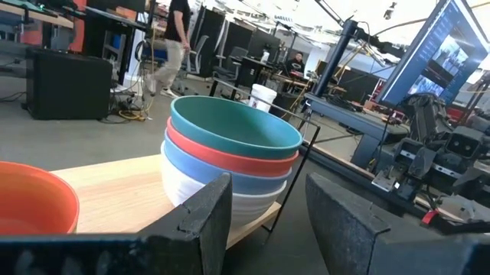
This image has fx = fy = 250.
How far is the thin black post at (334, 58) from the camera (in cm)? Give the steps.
Actual size: about 37.2 cm
Edge pixels: (316, 94), (353, 21)
Apparent size = sqrt((353 - 316)^2 + (94 - 21)^2) = 82 px
Depth = focal length * actual size / apparent size = 250 * 37.2 / 82 = 113.4 cm
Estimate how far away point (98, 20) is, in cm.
274.7
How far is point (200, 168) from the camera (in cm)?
22.1
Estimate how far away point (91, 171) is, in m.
0.307
